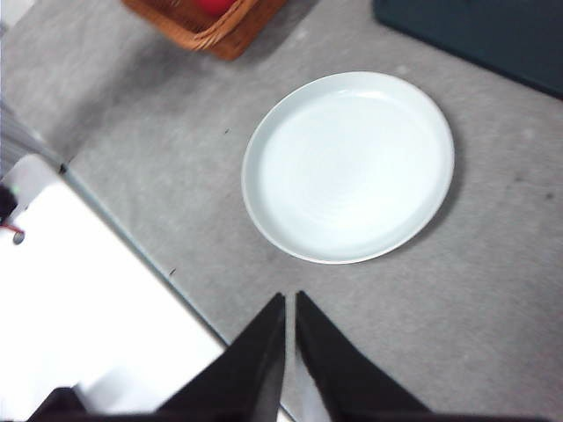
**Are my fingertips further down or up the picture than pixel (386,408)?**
up

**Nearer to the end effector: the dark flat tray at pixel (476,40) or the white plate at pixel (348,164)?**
white plate

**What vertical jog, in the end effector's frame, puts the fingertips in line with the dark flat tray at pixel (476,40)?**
8.5 cm up

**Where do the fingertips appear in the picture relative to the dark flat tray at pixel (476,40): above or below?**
below

